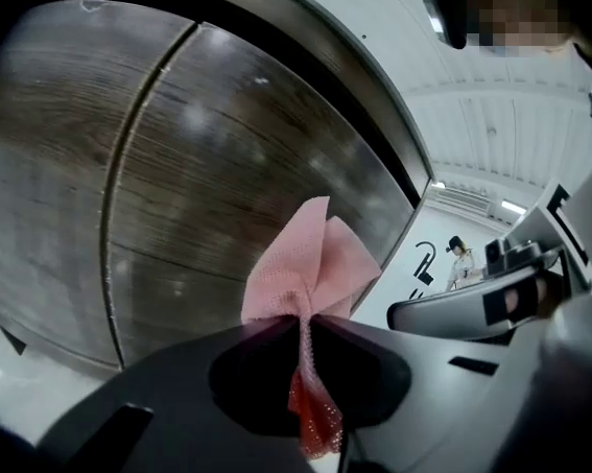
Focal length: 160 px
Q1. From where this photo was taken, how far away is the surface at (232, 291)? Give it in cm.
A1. 16 cm.

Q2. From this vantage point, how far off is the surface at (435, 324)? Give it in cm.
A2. 7 cm.

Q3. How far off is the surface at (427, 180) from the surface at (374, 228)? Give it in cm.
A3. 16 cm.

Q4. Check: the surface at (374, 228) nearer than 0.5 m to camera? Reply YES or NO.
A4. YES.

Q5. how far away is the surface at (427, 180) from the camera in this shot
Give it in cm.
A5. 23 cm.

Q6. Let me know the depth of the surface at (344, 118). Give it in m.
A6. 0.13 m.

